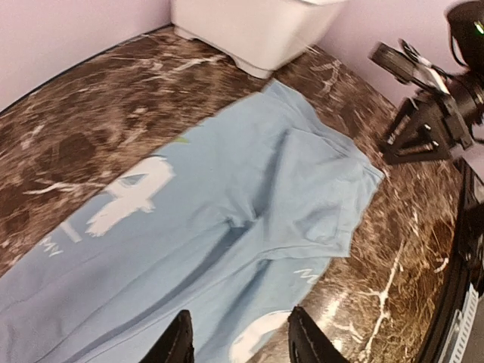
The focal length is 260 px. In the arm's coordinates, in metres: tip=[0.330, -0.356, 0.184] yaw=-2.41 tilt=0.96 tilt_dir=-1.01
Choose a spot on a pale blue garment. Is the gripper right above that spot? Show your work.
Pale blue garment: pixel (266, 194)
Where the gripper would land: (201, 318)
Gap right in the image ≈ 0.072 m
Gap up in the image ≈ 0.143 m
Image right, in the arm's axes = (cos(yaw), sin(yaw)) = (cos(-2.41), sin(-2.41)) = (-0.744, -0.668)
Image up, in the arm's axes = (-sin(yaw), cos(yaw)) = (0.668, -0.744)
Move = gap right · image right + gap up · image up = 0.072 · (-0.744, -0.668) + 0.143 · (0.668, -0.744) = (0.042, -0.154) m
Target = tip + move = (0.330, -0.356) + (0.042, -0.154) = (0.372, -0.510) m
Length of the move = √(0.042² + (-0.154)²) = 0.160 m
Lined up (within 0.02 m)? 0.160 ≥ 0.02, so no
